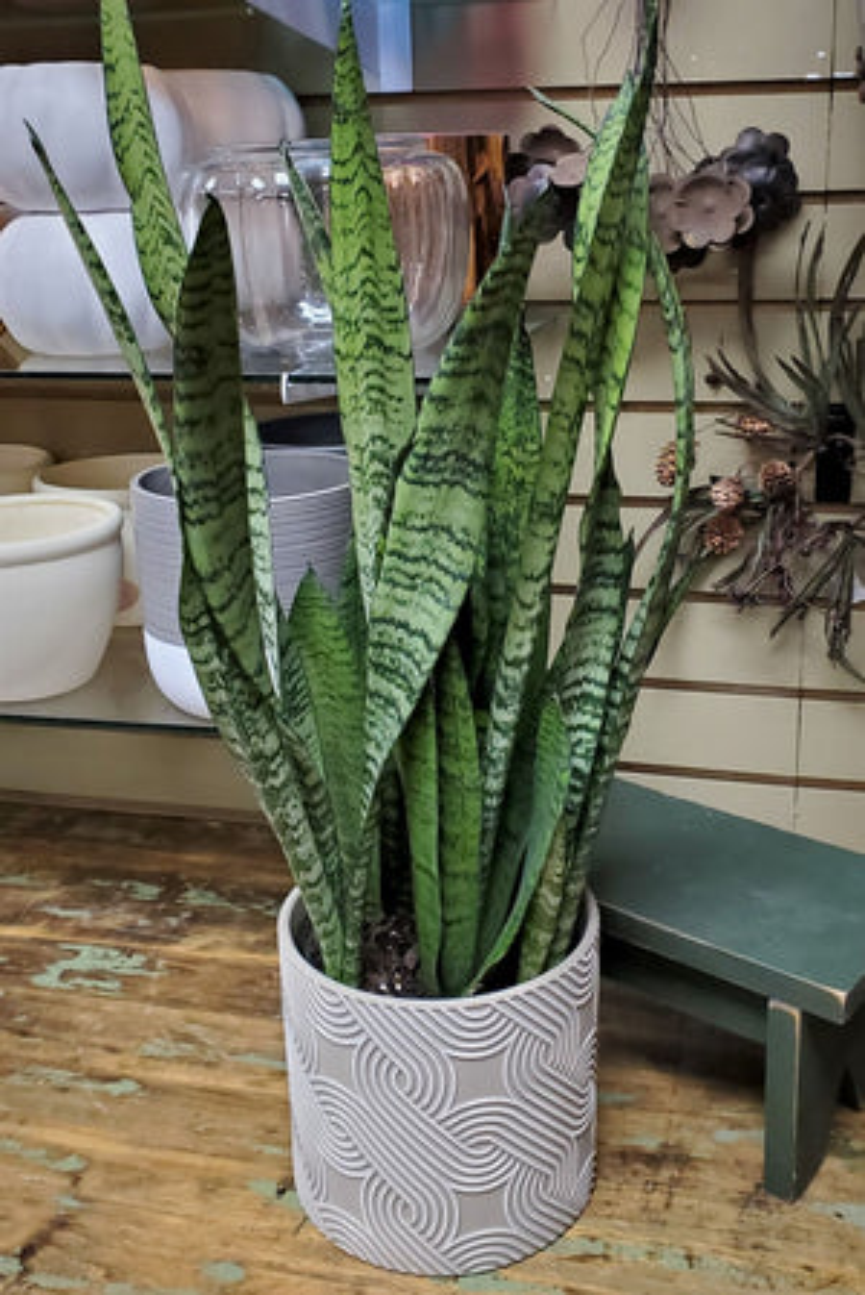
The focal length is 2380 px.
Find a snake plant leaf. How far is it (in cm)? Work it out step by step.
Pixel: (237, 592)
Edge pixels: (209, 211), (330, 973)
Span in pixels = sqrt((330 - 209)^2 + (973 - 211)^2) = 772 px
Physical span ≈ 45.3 cm
Depth = focal length * physical span / span in pixels = 2380 * 45.3 / 772 = 139.7 cm
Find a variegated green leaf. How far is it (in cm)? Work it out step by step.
Pixel: (442, 503)
Edge pixels: (367, 791), (534, 214)
Span in pixels = sqrt((534 - 367)^2 + (791 - 214)^2) = 601 px
Physical span ≈ 36.2 cm
Depth = focal length * physical span / span in pixels = 2380 * 36.2 / 601 = 143.4 cm
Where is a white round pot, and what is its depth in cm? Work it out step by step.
Pixel: (442, 1111)
Edge pixels: (289, 1080), (592, 1143)
Span in pixels = sqrt((592 - 289)^2 + (1143 - 1080)^2) = 309 px
Physical span ≈ 20.2 cm
Depth = focal length * physical span / span in pixels = 2380 * 20.2 / 309 = 155.6 cm
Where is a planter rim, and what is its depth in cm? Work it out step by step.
Pixel: (425, 1005)
Edge pixels: (281, 956), (580, 956)
Span in pixels = 580 - 281 = 299 px
Physical span ≈ 20.7 cm
Depth = focal length * physical span / span in pixels = 2380 * 20.7 / 299 = 164.8 cm
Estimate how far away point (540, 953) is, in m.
1.57
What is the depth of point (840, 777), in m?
2.15
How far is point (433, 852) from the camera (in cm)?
153.7
